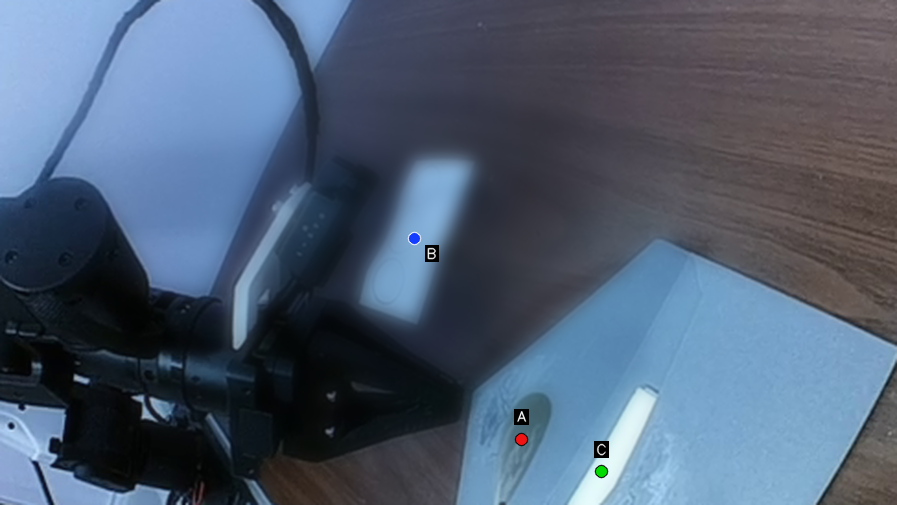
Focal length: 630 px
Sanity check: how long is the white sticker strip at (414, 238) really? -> 11.5 centimetres
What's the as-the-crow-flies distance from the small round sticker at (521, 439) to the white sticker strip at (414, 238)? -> 17.0 centimetres
